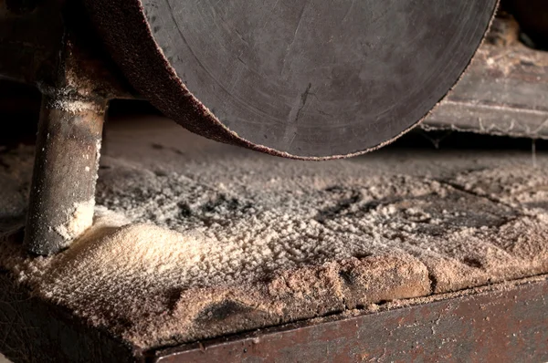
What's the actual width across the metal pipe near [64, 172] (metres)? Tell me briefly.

For the metal pipe near [64, 172], the width is 0.033 m.

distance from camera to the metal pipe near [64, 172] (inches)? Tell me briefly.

Along the camera's viewing axis, the metal pipe near [64, 172] is 24.9 in out.

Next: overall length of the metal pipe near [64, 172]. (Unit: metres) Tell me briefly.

The longest measurement of the metal pipe near [64, 172] is around 0.085 m.

